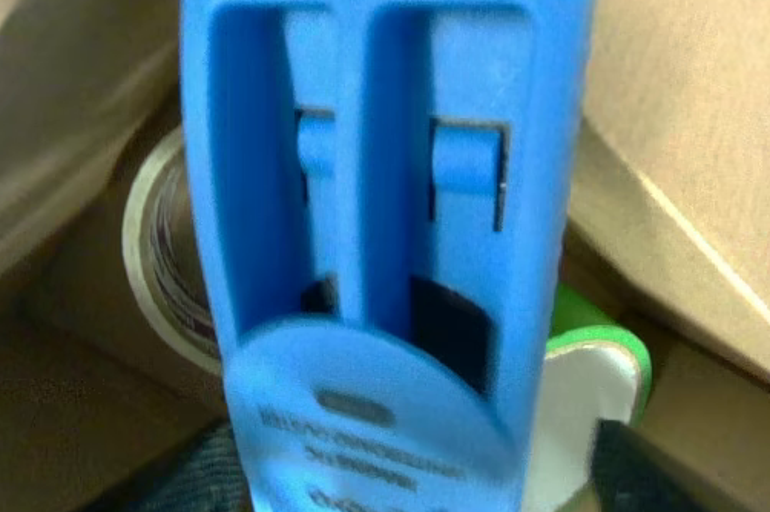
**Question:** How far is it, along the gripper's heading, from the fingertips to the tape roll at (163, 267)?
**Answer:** Estimated 7cm.

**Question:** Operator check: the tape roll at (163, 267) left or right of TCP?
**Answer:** Left, judging by the image.

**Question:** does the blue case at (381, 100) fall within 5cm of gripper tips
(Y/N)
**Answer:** N

